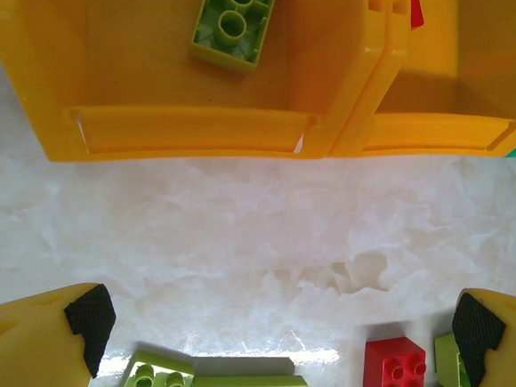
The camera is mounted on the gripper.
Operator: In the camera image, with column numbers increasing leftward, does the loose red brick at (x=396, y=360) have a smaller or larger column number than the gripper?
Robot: smaller
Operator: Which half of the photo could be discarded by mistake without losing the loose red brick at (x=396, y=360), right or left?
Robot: left
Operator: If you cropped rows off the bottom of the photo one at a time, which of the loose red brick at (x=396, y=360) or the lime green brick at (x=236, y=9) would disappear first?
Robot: the loose red brick
